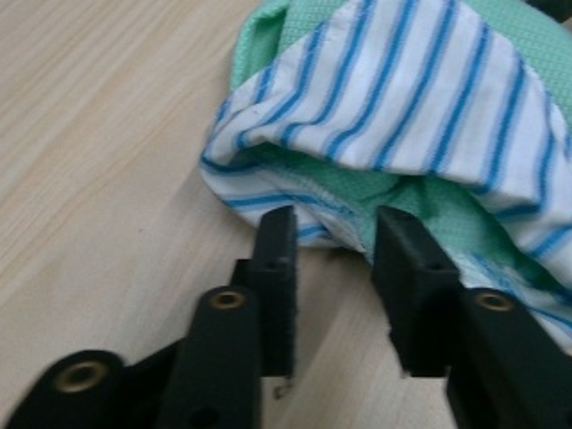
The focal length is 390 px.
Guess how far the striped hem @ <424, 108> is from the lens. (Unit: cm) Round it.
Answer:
approx. 12 cm
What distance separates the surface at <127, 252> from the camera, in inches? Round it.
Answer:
approx. 5 in
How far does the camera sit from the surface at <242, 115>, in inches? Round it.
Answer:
approx. 5 in
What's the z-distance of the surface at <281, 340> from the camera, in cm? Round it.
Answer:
approx. 8 cm
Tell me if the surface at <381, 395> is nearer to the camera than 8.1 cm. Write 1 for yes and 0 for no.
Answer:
0
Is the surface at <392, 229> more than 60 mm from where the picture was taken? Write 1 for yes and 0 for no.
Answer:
1
